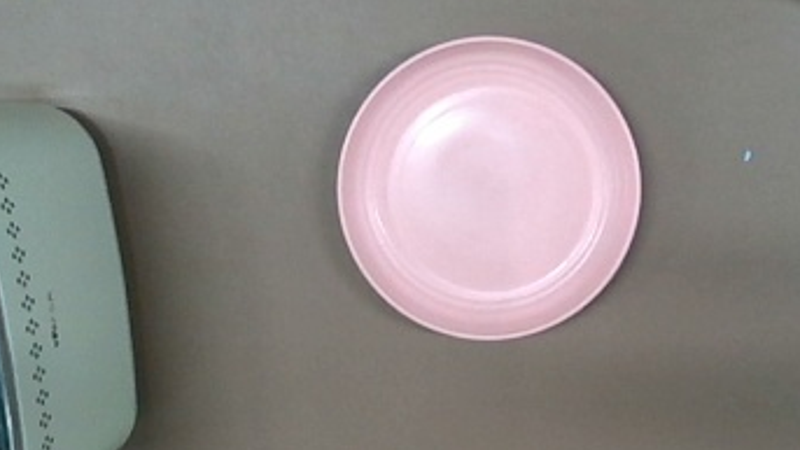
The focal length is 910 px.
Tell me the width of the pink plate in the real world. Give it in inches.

Roughly 8 in.

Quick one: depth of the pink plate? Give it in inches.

Roughly 24 in from the viewpoint.

